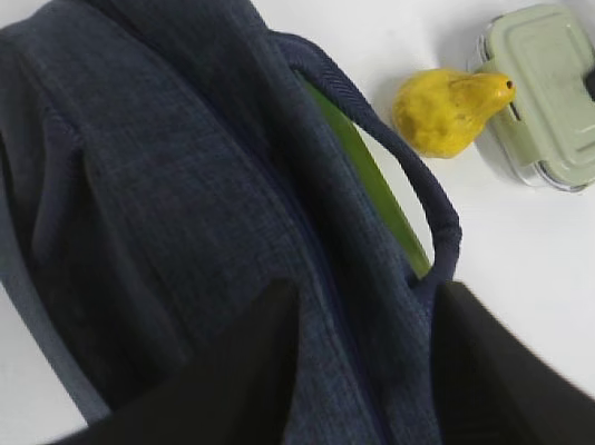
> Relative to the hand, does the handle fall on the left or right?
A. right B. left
B.
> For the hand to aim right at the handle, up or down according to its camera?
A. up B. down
A.
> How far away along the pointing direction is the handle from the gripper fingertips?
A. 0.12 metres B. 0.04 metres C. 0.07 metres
A.
